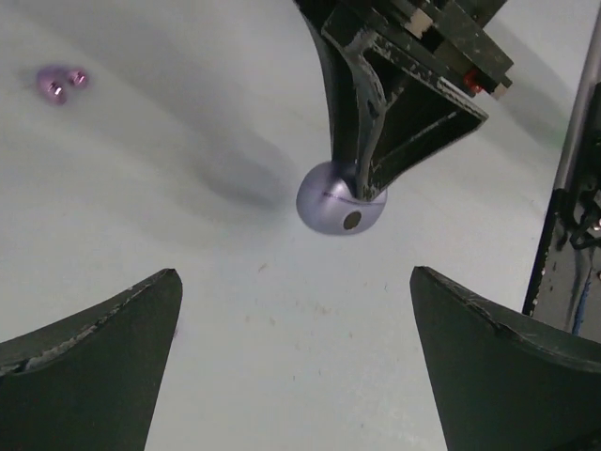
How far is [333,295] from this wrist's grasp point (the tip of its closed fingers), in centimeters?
15.8

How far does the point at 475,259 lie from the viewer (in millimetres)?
363

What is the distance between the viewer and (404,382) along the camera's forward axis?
1.026 ft

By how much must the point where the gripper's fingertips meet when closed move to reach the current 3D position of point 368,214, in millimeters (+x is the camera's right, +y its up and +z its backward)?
(46, 26, -108)

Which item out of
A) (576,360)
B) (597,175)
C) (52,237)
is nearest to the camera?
(576,360)

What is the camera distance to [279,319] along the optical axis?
0.281 m

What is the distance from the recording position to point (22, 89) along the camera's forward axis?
0.790ft

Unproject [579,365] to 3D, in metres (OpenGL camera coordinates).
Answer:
(0.043, -0.022, -0.062)

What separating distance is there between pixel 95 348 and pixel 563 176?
482mm

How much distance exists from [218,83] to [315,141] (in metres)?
0.084

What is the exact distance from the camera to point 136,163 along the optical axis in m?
0.260

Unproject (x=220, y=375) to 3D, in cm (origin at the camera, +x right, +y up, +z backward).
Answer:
(-5.2, -9.7, -25.9)

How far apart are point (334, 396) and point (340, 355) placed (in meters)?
0.029

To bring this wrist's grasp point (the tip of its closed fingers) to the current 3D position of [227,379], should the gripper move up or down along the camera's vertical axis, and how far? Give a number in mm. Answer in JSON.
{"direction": "down", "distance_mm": 80}

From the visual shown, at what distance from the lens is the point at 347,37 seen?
0.141 m

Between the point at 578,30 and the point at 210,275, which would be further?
the point at 578,30

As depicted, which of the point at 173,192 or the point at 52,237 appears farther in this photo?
the point at 173,192

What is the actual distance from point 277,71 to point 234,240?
137 millimetres

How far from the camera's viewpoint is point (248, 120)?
0.972 ft

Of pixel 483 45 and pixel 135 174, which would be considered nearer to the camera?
pixel 483 45

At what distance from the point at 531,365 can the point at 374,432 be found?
258mm

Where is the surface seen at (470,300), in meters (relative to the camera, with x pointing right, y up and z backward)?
(0.045, -0.020, -0.108)

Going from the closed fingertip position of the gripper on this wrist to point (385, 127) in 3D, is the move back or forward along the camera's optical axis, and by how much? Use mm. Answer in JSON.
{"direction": "forward", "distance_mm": 45}

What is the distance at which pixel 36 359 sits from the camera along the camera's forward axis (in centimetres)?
7.0

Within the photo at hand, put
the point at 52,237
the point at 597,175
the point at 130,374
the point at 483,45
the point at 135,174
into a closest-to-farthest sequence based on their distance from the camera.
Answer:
the point at 130,374 < the point at 483,45 < the point at 52,237 < the point at 135,174 < the point at 597,175

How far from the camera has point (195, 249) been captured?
26.6 centimetres

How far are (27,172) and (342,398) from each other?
252 millimetres
